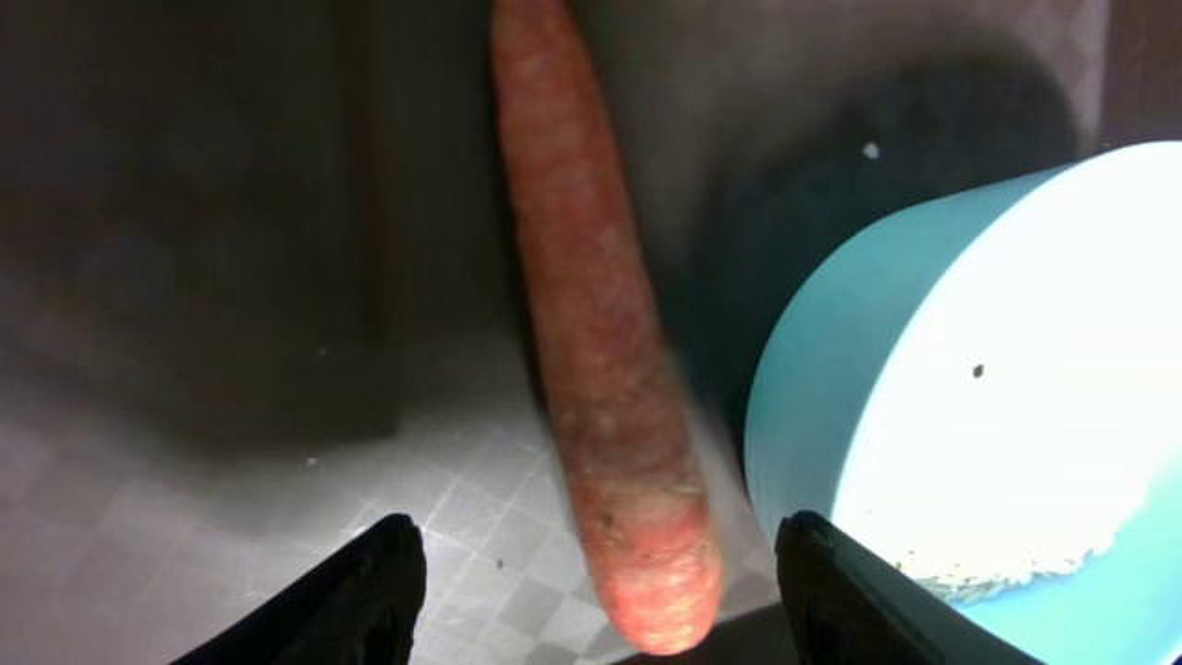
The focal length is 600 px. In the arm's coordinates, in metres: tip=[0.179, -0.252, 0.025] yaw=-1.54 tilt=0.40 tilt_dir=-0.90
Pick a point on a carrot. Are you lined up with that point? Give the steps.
Carrot: at (610, 379)
Going straight down, the gripper lands at: (561, 495)
Gap right in the picture ≈ 0.007 m
Gap up in the picture ≈ 0.024 m
Picture right, in the arm's axes = (cos(yaw), sin(yaw)) = (cos(-1.54), sin(-1.54)) = (0.031, -1.000)
Picture up, in the arm's axes = (-sin(yaw), cos(yaw)) = (1.000, 0.031)
Move = gap right × picture right + gap up × picture up = 0.007 × (0.031, -1.000) + 0.024 × (1.000, 0.031) = (0.024, -0.006) m
Target = tip + move = (0.179, -0.252) + (0.024, -0.006) = (0.203, -0.258) m
Distance to move = √(0.024² + (-0.006)²) = 0.025 m
Lined up (within 0.02 m)? 0.025 ≥ 0.02, so no
